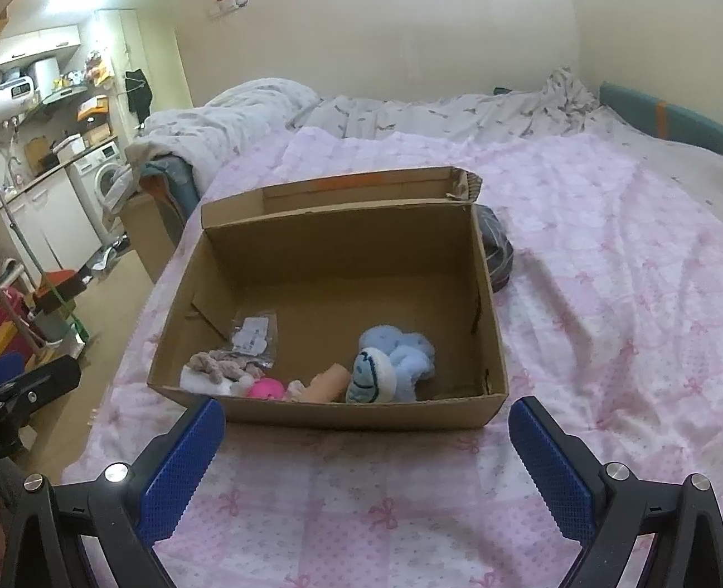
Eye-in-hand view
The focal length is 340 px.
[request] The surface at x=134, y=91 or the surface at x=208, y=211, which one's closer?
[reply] The surface at x=208, y=211.
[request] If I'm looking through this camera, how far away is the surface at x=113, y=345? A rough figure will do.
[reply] About 126 centimetres.
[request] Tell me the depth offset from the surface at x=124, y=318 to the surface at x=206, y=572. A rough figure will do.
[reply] About -123 centimetres.
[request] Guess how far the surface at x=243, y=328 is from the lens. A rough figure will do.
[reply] About 37 centimetres.
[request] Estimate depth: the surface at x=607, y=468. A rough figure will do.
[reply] About 6 centimetres.
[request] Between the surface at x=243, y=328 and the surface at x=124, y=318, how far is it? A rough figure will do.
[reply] About 148 centimetres.
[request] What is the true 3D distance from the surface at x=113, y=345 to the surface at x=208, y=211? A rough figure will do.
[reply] About 136 centimetres.
